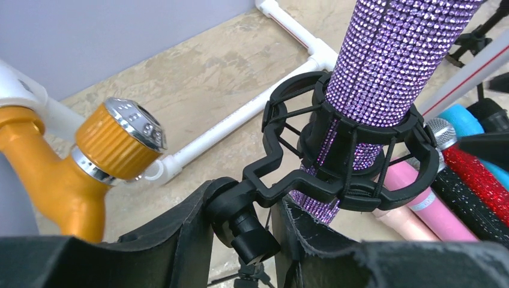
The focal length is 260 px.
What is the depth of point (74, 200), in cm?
12.4
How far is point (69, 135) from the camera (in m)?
0.223
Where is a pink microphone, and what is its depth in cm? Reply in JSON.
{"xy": [398, 218], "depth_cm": 36.4}
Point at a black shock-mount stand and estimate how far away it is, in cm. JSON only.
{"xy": [340, 183], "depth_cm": 11.5}
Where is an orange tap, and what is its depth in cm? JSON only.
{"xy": [68, 183], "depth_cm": 12.4}
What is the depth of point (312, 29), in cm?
53.4
